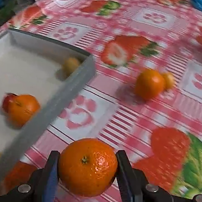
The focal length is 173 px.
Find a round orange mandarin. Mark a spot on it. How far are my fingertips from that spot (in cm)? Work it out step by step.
Where the fingertips would meet: at (88, 160), depth ≈ 12.9 cm
Round orange mandarin: at (88, 166), depth ≈ 9.3 cm
Forward = object depth - fingertip depth = 9.3 - 12.9 = -3.6 cm
Right of the fingertips ≈ 0.0 cm
Down from the fingertips ≈ -0.6 cm
Total distance = sqrt(forward^2 + right^2 + down^2) = sqrt((-3.6)^2 + 0.0^2 + (-0.6)^2) = 3.6 cm
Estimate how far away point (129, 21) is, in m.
0.280
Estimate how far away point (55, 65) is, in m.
0.243
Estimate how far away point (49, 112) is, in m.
0.179
